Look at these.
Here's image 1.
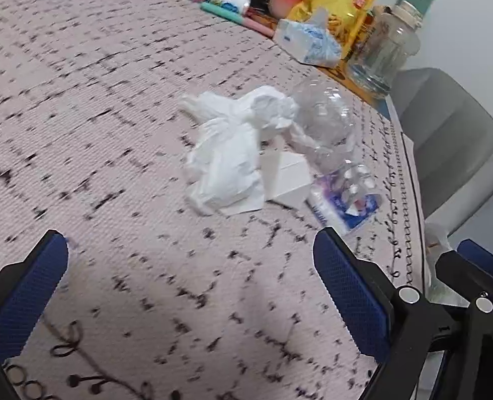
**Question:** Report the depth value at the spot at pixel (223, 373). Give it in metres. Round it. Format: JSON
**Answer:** {"result_m": 0.15}

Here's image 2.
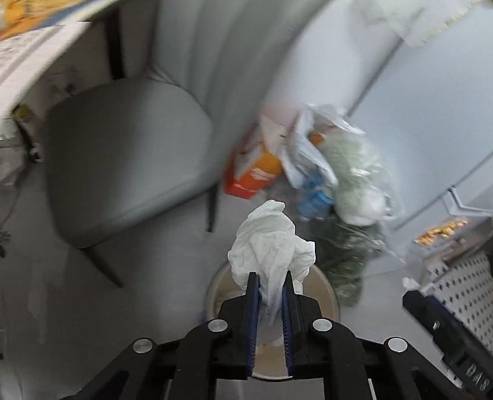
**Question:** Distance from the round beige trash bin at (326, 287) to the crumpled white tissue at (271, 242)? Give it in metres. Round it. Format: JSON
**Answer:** {"result_m": 0.36}

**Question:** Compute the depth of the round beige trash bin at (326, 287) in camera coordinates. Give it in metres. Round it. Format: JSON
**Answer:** {"result_m": 0.43}

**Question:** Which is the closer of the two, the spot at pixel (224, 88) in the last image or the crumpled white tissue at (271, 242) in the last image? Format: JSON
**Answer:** {"result": "crumpled white tissue at (271, 242) in the last image"}

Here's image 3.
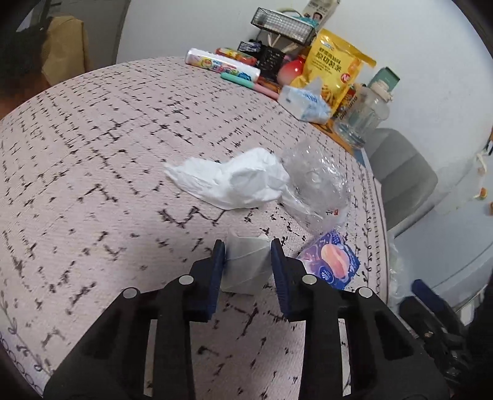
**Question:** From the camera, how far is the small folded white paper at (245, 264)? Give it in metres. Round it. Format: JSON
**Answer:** {"result_m": 0.12}

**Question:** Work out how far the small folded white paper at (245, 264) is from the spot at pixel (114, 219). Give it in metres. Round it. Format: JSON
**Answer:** {"result_m": 0.10}

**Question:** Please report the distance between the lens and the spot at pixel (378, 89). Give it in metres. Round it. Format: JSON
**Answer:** {"result_m": 0.37}

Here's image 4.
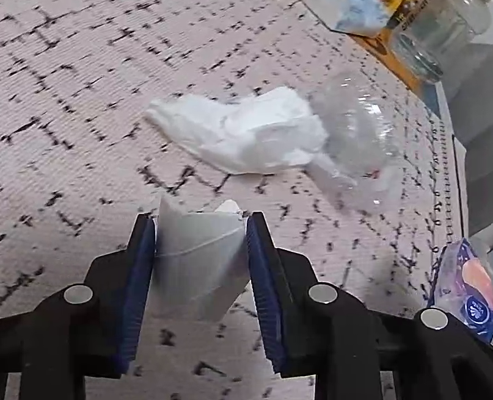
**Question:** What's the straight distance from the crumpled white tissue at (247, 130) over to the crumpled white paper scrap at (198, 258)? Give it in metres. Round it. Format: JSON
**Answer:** {"result_m": 0.09}

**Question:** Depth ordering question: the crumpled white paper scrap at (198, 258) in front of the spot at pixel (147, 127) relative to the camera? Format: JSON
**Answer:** {"result": true}

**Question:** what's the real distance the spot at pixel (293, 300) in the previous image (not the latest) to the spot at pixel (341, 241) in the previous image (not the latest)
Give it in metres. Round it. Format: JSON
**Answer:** {"result_m": 0.14}

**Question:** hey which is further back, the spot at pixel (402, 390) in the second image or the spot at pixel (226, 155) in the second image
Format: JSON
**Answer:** {"result": "spot at pixel (226, 155) in the second image"}

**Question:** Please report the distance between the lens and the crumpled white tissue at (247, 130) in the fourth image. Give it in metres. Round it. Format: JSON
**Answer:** {"result_m": 0.19}

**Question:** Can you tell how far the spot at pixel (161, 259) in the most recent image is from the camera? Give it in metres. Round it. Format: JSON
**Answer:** {"result_m": 0.12}

